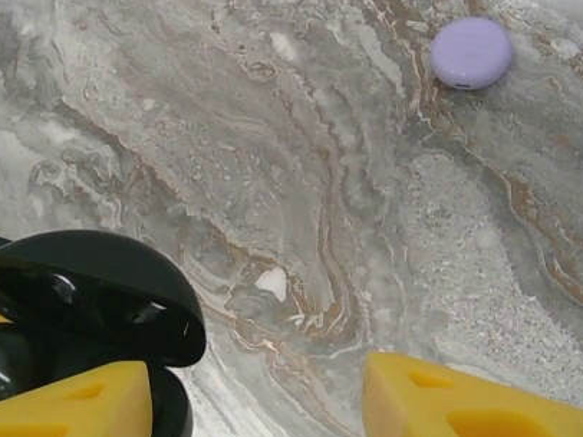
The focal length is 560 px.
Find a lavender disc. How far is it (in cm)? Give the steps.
Pixel: (473, 53)
Edge pixels: (430, 53), (513, 53)
Apparent size = 513 − 430 = 83 px
Actual size ≈ 4.9 cm
Distance from the camera = focal length × actual size / apparent size = 560 × 4.9 / 83 = 33.1 cm
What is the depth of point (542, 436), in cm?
6.5
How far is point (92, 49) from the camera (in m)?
0.49
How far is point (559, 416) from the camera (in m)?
0.07
